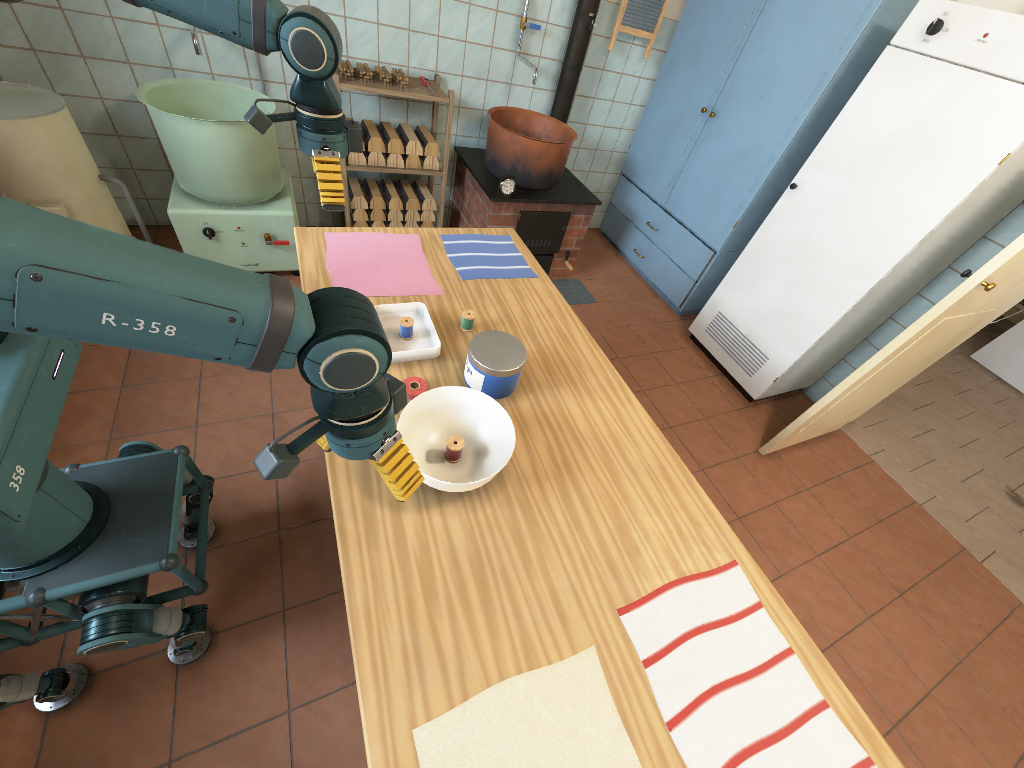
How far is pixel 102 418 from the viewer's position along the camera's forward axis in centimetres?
145.1

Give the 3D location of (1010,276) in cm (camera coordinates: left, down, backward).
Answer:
(-168.3, -36.3, -135.5)

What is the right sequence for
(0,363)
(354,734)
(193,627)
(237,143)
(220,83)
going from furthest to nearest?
1. (220,83)
2. (237,143)
3. (354,734)
4. (193,627)
5. (0,363)

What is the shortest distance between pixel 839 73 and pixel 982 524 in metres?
2.32

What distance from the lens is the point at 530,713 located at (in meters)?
0.52

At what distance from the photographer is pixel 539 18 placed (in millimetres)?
2177

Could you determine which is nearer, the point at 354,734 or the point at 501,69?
the point at 354,734

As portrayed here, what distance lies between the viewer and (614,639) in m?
0.59

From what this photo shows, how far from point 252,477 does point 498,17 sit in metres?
2.50

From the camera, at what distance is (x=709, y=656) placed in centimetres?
60.7

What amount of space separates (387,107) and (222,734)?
2689 mm

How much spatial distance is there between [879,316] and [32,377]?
9.557ft

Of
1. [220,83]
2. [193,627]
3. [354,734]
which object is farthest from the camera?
[220,83]

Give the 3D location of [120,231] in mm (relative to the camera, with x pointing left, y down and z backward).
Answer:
(1836, -715, -1883)

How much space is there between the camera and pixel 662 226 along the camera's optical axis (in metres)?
2.73

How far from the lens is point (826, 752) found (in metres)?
0.56

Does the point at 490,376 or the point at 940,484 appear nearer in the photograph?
the point at 490,376

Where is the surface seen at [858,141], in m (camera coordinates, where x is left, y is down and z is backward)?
(-1.430, -1.001, -1.657)

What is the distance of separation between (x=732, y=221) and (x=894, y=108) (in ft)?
2.56

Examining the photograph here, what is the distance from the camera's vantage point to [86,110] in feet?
5.89

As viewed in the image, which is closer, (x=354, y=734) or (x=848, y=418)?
(x=354, y=734)

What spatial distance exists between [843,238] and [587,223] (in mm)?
1287

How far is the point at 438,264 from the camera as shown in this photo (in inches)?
44.99
